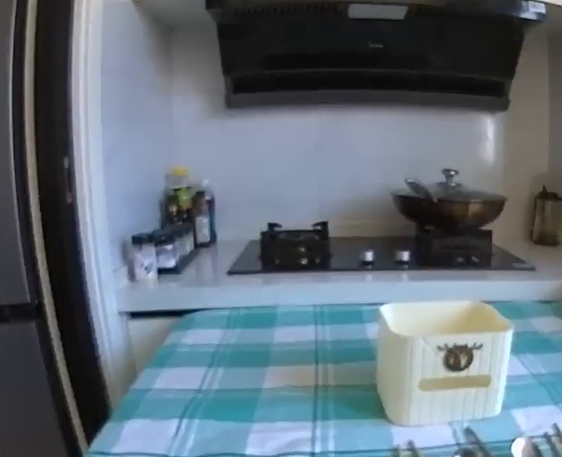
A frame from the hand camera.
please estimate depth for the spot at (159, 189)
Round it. 141 cm
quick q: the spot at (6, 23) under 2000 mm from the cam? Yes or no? yes
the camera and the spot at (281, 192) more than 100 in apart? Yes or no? no
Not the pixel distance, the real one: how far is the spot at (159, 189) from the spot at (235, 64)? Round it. 42 cm
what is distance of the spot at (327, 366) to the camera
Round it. 74 cm
